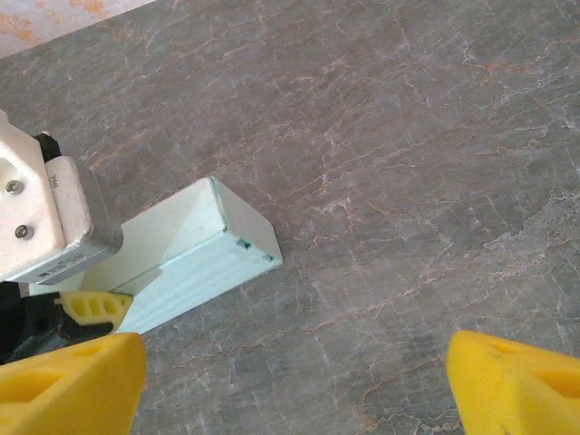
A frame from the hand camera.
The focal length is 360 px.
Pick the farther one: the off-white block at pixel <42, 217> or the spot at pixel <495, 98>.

The spot at pixel <495, 98>

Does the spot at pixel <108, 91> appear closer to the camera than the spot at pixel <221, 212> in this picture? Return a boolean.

False

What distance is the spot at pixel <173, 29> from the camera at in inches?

18.7 inches

